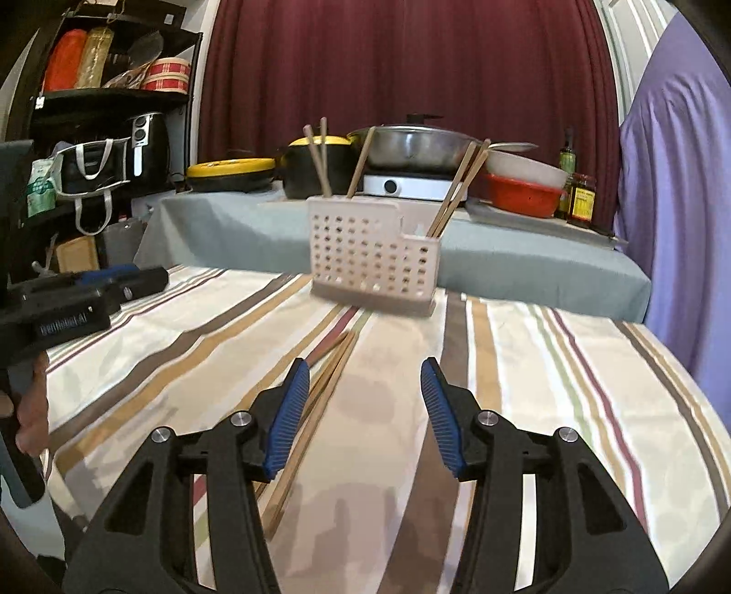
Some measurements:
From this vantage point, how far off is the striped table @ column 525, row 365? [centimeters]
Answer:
27.0
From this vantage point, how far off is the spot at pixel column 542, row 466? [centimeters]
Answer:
6.1
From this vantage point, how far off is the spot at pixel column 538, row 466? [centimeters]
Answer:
6.1
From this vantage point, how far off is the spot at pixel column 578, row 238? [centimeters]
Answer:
47.8
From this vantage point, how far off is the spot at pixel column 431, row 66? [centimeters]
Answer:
74.8
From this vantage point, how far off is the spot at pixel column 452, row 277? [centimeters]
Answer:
50.2
